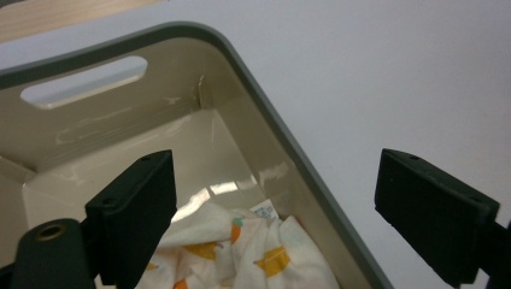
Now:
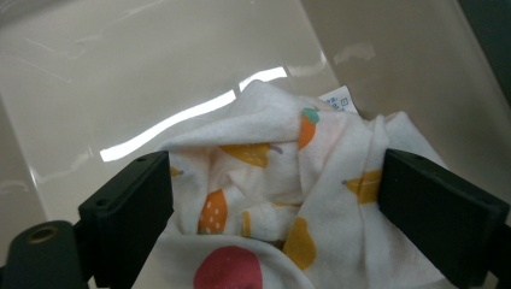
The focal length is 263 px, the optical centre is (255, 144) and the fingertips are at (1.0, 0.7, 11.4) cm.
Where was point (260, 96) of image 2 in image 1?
[208, 212]
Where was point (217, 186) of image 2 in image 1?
[182, 277]
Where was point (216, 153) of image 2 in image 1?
[182, 252]
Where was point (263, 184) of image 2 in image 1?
[214, 272]
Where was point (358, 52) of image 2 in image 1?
[269, 175]
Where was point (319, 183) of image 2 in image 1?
[240, 264]
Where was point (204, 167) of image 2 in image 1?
[173, 263]
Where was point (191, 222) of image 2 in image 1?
out of view
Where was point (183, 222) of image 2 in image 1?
out of view
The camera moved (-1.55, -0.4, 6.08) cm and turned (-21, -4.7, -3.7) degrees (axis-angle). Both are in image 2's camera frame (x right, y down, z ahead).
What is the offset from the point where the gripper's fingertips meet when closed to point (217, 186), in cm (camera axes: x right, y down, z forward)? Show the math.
Match in image 1: (182, 277)
Lens distortion: small
With the camera's turn undone = (182, 277) rotated by (21, 4.7, 3.7) degrees = (206, 166)
Parallax in y = 166 - 186 = -20 px
Pixels from centre = 166 - 144 = 22 px
Depth = (focal length · move down - pixels from centre · move ahead) / parallax = (263 · (-0.4) - 22 · 6.08) / (-20) = (-105.2 - 133.76) / (-20) = -238.96 / (-20) = 11.9 cm
Right of the camera = (x - centre x) · depth / focal length = (217 - 255) · 11.9 / 263 = -1.7 cm
Down from the camera = (y - centre y) · depth / focal length = (186 - 144) · 11.9 / 263 = 1.9 cm
Offset = (right, down, depth) - fingertips = (-1.7, 1.9, 11.9) - (1.0, 0.7, 11.4) = (-2.7, 1.2, 0.5) cm
Between the fingers? maybe
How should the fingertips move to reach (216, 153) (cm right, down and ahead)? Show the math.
Match in image 1: (182, 252)
Lens distortion: small
With the camera's turn undone = (182, 252) rotated by (21, 4.7, 3.7) degrees = (206, 145)
Parallax in x = 206 - 216 = -10 px
Pixels from centre = 206 - 255 = -49 px
Depth = (focal length · move right - pixels from centre · move ahead) / parallax = (263 · (-1.55) - (-49) · 6.08) / (-10) = (-407.65 - (-297.92)) / (-10) = -109.73 / (-10) = 11.0 cm
Right of the camera = (x - centre x) · depth / focal length = (216 - 255) · 11.0 / 263 = -1.6 cm
Down from the camera = (y - centre y) · depth / focal length = (153 - 144) · 11.0 / 263 = 0.4 cm
Offset = (right, down, depth) - fingertips = (-1.6, 0.4, 11.0) - (1.0, 0.7, 11.4) = (-2.6, -0.3, -0.4) cm
Between the fingers? maybe
